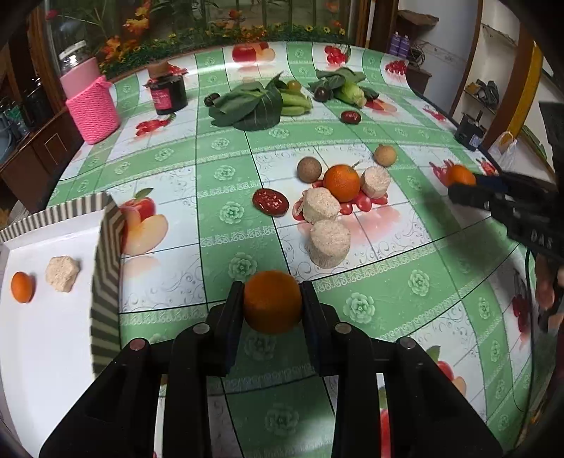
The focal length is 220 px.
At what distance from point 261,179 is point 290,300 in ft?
0.408

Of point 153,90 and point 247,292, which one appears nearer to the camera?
point 247,292

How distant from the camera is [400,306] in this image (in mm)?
128

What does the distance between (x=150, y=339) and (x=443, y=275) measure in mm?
230

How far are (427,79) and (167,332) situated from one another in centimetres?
189.9

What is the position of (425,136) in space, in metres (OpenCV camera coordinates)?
(0.255, -0.157, 0.267)

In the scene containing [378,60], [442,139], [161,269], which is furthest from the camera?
[378,60]

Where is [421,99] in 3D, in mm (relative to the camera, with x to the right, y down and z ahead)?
(393, -346, 390)

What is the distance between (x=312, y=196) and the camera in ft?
0.518

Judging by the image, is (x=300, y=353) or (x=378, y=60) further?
(x=378, y=60)

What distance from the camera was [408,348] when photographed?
0.197ft

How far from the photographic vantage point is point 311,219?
0.160m

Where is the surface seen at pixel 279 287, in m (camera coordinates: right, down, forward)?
(0.004, 0.027, 0.100)

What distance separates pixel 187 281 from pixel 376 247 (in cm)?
14.2

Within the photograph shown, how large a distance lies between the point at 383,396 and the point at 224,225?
0.167m

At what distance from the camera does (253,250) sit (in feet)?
0.503

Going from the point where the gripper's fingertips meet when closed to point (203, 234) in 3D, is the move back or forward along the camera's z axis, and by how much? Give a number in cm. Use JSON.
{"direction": "forward", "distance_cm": 2.9}

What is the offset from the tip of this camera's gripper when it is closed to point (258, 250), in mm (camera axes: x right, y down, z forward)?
(-9, -21, 23)

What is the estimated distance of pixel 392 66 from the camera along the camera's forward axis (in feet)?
1.258

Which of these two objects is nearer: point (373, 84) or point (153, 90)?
point (153, 90)

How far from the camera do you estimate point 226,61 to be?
34.5 centimetres

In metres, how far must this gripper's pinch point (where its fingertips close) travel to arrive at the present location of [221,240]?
0.053

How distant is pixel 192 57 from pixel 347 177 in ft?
1.385

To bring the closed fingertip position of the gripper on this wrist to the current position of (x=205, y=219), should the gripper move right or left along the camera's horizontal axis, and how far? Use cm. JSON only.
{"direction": "left", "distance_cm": 5.2}

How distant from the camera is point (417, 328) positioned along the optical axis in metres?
0.117

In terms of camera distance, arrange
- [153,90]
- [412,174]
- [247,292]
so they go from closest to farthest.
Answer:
[247,292], [412,174], [153,90]

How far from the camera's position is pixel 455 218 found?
17.4cm
